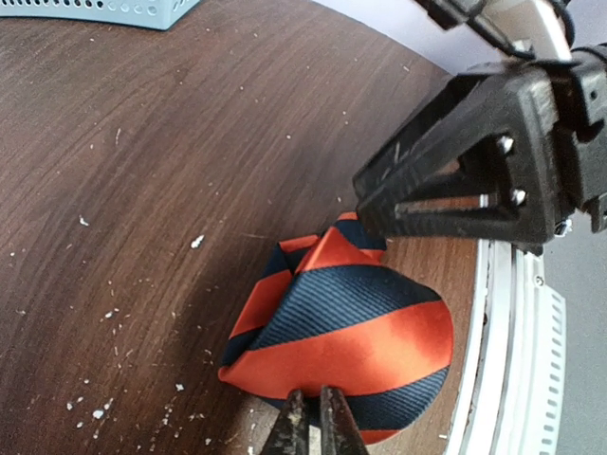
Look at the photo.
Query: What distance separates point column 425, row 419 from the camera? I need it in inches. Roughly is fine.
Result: 6 in
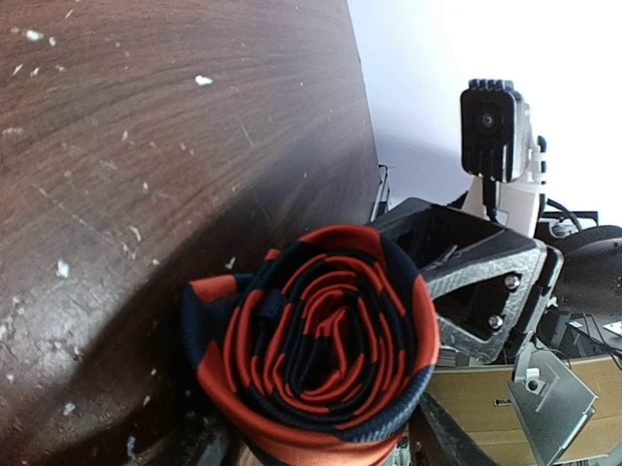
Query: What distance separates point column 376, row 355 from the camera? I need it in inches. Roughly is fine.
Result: 3 in
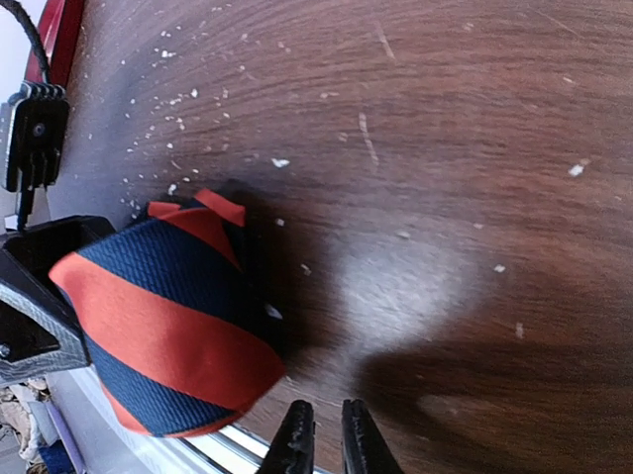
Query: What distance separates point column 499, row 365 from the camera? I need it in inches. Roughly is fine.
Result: 3 in
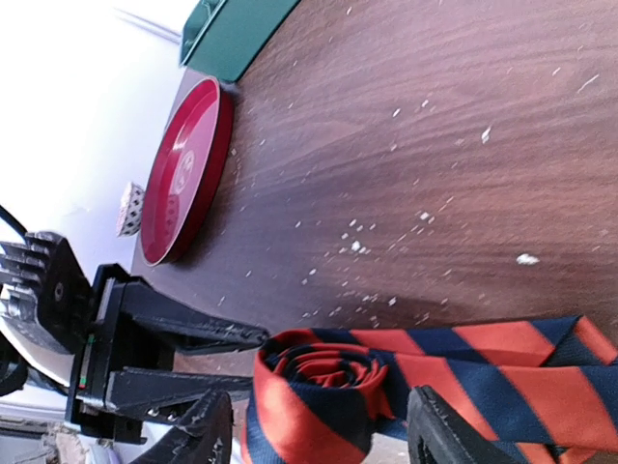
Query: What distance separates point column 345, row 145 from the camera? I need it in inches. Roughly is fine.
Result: 9 in
